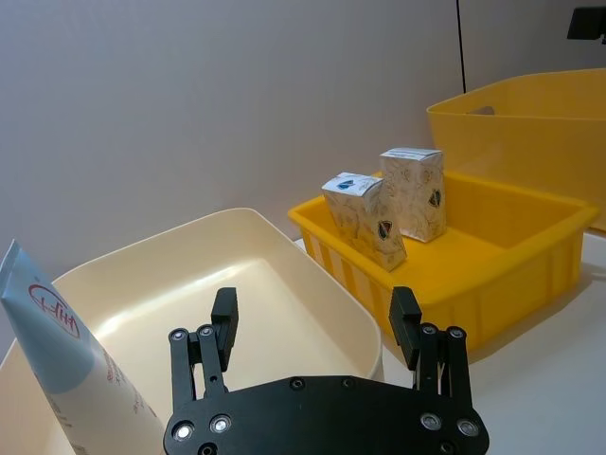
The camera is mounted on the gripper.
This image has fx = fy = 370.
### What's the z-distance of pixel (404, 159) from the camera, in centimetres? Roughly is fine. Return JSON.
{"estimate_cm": 40}

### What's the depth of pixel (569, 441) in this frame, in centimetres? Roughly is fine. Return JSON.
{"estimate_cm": 21}

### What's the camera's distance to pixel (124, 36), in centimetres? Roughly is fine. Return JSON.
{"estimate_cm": 38}

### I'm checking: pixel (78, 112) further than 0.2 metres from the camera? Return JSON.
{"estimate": true}

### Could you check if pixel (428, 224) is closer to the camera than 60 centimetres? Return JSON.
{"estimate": true}

